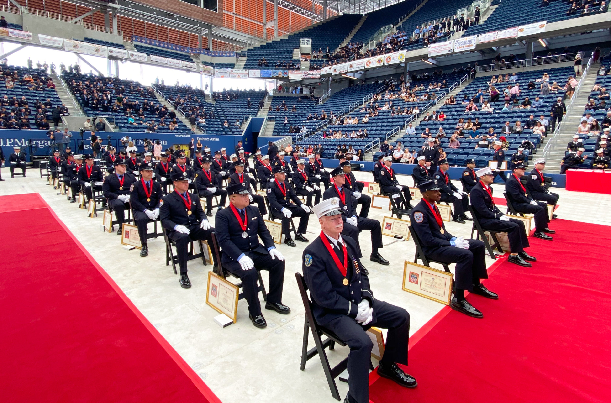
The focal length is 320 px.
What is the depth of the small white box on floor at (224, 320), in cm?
366.8
